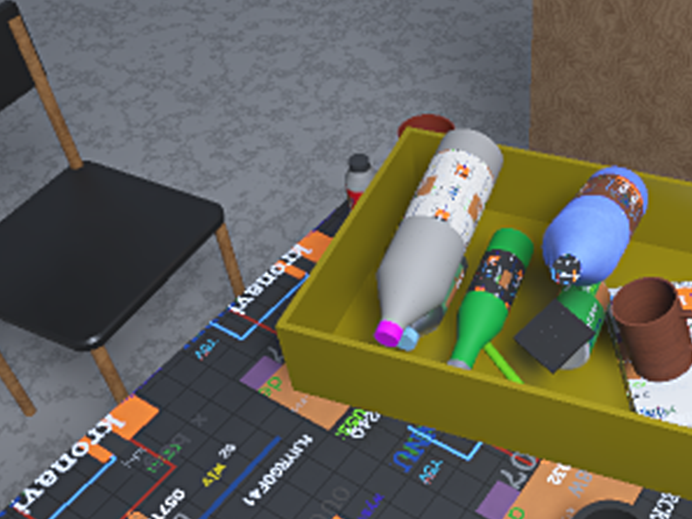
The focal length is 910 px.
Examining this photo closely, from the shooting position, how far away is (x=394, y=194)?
4.242ft

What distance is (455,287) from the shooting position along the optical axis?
1180 millimetres

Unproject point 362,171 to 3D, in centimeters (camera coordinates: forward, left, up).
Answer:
(129.4, -2.4, 12.4)

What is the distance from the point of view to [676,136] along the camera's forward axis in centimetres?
162.7

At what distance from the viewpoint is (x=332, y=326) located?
1187 millimetres

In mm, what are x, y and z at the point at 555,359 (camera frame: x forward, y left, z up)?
(1011, -238, -114)

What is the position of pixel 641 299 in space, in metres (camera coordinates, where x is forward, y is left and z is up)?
(1.038, -0.349, -0.046)

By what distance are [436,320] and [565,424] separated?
0.245 metres

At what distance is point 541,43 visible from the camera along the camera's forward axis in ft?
5.594

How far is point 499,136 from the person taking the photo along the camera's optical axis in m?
2.816

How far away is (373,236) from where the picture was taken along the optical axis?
4.114ft

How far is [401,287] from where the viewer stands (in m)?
1.058

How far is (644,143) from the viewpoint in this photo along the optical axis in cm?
168.6
